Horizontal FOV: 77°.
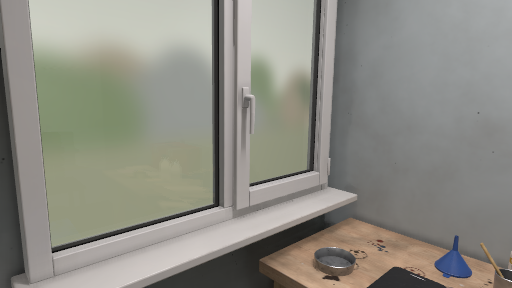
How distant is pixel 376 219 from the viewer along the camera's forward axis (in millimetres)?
1509

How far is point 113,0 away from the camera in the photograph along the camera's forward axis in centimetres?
87.6

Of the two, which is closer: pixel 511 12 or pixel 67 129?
pixel 67 129

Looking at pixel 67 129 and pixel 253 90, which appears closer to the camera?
pixel 67 129

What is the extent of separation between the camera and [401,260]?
1.203 meters

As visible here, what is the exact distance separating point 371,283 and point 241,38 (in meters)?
0.907

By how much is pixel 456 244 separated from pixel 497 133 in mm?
414

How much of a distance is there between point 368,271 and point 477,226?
46.4 centimetres

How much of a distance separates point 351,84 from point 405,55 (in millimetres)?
269

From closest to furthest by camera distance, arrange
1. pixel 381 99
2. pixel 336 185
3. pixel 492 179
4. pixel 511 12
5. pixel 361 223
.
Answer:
pixel 511 12 → pixel 492 179 → pixel 381 99 → pixel 361 223 → pixel 336 185

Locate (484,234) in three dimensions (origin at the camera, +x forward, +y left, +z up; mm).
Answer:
(1196, -842, -334)

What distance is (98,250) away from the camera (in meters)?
0.867

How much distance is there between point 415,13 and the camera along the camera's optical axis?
1.295 m

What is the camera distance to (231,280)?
52.09 inches

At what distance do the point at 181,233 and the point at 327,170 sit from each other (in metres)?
0.758

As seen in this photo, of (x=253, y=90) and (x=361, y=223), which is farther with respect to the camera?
(x=361, y=223)

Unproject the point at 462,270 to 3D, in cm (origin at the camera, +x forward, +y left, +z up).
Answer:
(110.1, -70.0, -42.9)

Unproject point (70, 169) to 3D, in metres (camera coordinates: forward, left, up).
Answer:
(0.859, 0.491, -0.067)

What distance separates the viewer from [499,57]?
1.112m

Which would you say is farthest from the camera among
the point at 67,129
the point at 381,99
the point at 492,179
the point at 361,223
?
the point at 361,223

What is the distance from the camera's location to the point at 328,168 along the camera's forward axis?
150.6 cm

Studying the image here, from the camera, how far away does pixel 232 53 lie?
1.081 meters

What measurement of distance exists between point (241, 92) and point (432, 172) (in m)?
0.839
